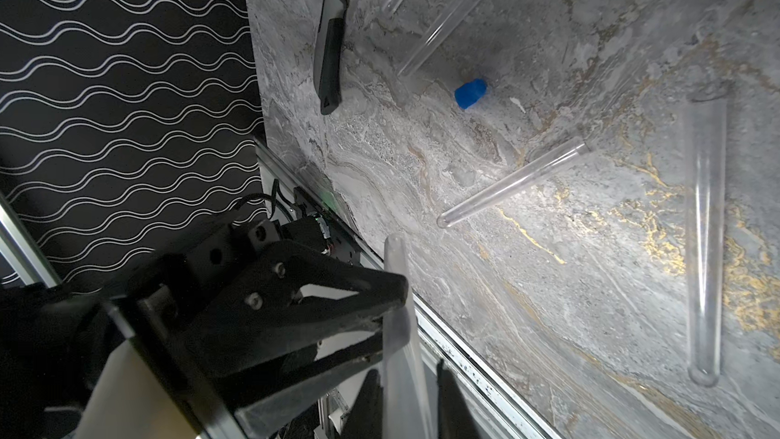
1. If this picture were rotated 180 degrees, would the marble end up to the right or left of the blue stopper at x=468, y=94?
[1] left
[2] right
1
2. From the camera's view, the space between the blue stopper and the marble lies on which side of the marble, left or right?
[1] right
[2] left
2
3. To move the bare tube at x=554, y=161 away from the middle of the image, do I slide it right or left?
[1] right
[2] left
1
